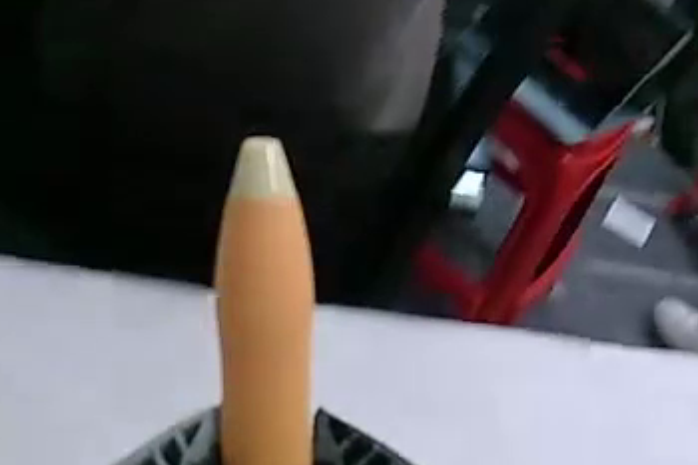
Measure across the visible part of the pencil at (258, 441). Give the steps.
True size ≈ 1.2 cm
Endpoints: (220, 441), (312, 441)
Apparent size = 312 - 220 = 92 px
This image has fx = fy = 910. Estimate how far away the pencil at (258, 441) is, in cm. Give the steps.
Distance from the camera = focal length × true size / apparent size = 910 × 1.2 / 92 = 11.9 cm
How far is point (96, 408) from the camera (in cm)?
44.3
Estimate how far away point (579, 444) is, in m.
0.51
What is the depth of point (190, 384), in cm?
46.4
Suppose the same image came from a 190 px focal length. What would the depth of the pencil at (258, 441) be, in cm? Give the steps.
Distance from the camera = focal length × true size / apparent size = 190 × 1.2 / 92 = 2.5 cm
